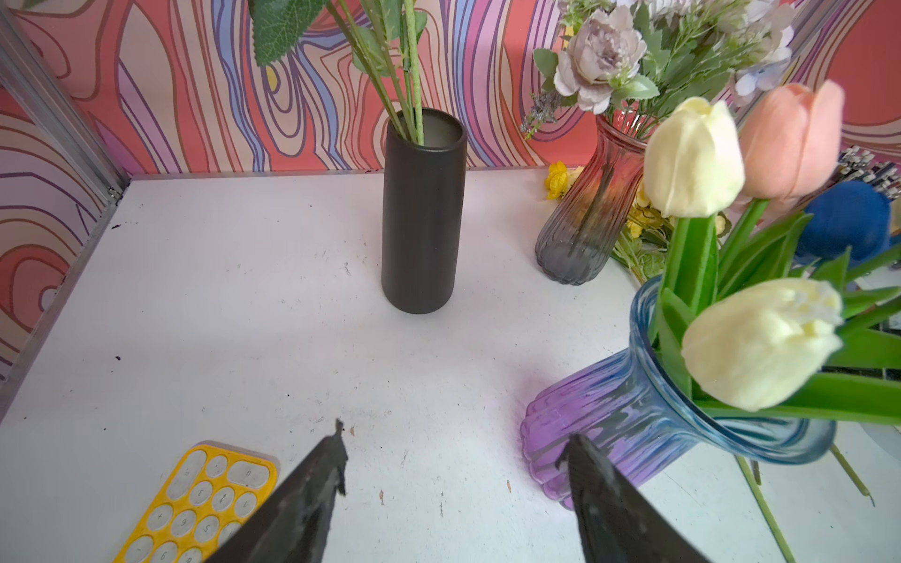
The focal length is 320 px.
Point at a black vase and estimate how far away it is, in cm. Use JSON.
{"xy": [423, 171], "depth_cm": 26.4}
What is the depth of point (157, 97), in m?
0.446
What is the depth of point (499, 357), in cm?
38.8
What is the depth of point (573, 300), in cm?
45.8
